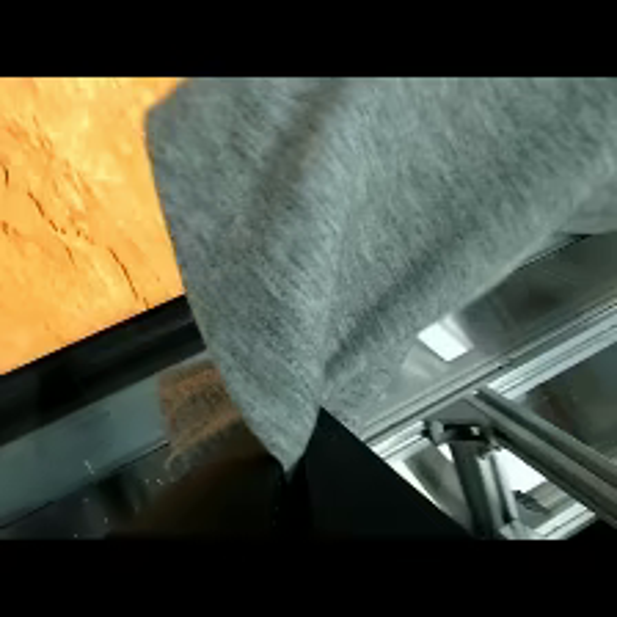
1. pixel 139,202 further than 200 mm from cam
yes
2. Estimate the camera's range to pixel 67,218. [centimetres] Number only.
32.6
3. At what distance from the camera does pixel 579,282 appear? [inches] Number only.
17.8
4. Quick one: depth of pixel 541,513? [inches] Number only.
18.3
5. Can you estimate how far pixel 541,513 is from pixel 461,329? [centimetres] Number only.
15.2
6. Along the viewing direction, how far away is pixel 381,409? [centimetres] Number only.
42.1
